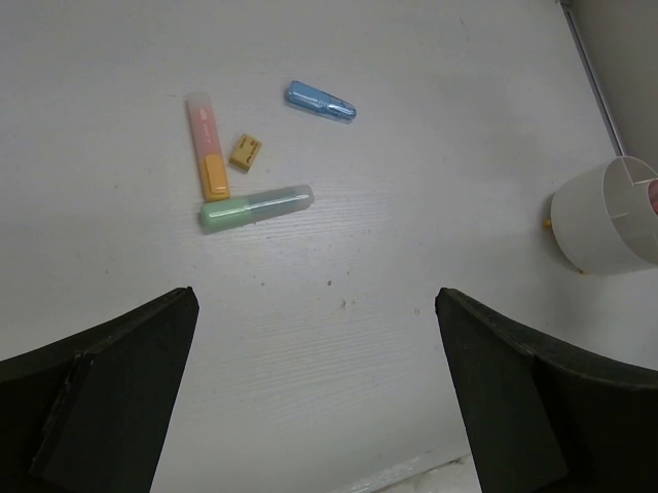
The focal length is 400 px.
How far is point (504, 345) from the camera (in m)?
0.09
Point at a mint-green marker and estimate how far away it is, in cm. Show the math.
Position in the image: (233, 213)
Opposite edges: (200, 219), (313, 197)
Size in the image = √((313 − 200)² + (219 − 197)²) = 115 px
Actual size ≈ 11.8 cm
Depth = focal length × actual size / size in the image = 400 × 11.8 / 115 = 41.0 cm
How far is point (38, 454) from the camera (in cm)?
7.2
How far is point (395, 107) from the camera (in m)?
0.52
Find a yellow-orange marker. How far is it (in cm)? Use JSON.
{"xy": [199, 105], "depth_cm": 40.6}
